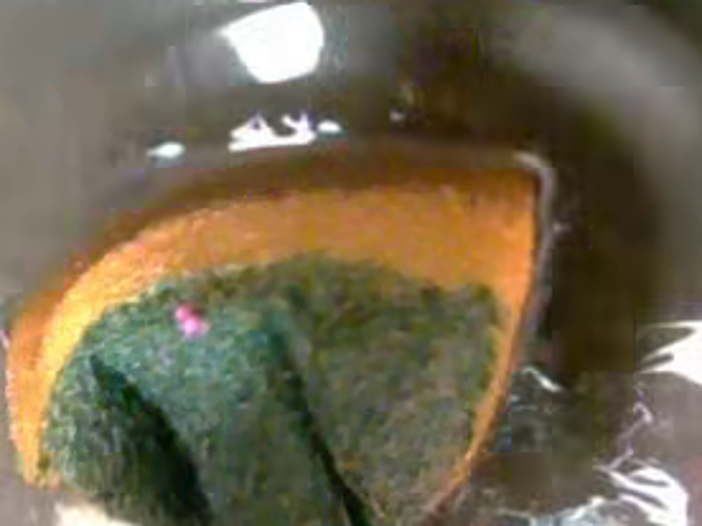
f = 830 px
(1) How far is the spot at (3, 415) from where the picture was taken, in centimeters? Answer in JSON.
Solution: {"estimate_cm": 9.5}
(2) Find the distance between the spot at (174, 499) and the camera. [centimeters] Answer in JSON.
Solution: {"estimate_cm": 7.3}
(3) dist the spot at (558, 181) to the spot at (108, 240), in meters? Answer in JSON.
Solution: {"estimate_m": 0.045}
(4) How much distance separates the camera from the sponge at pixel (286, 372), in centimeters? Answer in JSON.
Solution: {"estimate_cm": 7.1}
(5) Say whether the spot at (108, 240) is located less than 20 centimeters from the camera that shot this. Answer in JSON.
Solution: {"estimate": true}
